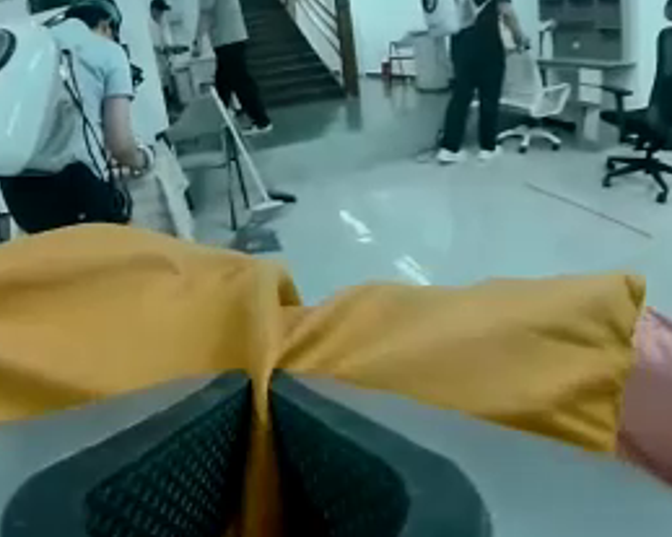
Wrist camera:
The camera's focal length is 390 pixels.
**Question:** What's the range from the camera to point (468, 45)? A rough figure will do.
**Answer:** 2.5 metres

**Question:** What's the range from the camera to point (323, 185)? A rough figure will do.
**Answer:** 2.8 metres

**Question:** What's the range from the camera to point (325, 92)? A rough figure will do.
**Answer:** 4.7 metres

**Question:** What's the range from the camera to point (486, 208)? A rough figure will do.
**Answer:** 2.3 metres

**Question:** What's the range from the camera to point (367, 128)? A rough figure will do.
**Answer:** 3.7 metres

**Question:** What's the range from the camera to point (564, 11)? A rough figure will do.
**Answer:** 2.8 metres

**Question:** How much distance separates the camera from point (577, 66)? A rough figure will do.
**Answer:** 2.8 metres

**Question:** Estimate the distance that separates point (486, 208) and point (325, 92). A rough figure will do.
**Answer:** 3.2 metres

